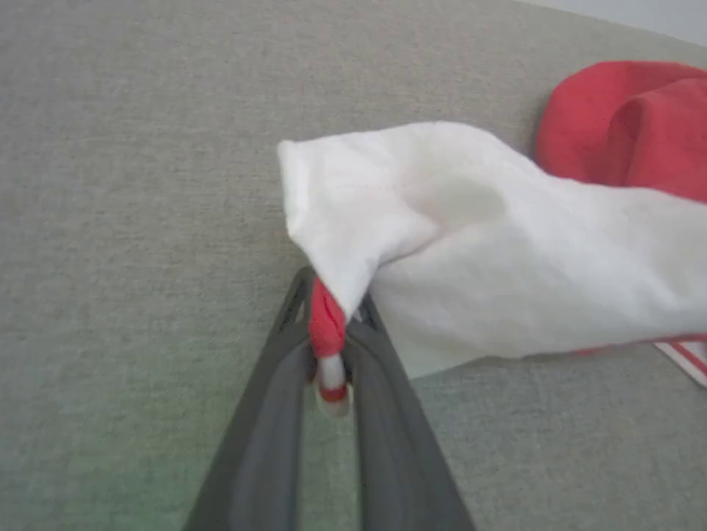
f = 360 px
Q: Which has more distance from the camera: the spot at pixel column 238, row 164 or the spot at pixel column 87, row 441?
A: spot at pixel column 238, row 164
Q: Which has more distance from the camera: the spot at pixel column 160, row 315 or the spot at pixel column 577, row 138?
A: spot at pixel column 577, row 138
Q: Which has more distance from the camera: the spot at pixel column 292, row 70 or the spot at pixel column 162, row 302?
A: spot at pixel column 292, row 70
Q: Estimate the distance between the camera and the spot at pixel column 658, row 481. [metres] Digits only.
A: 0.133
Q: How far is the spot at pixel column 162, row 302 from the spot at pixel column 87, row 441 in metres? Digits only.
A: 0.043
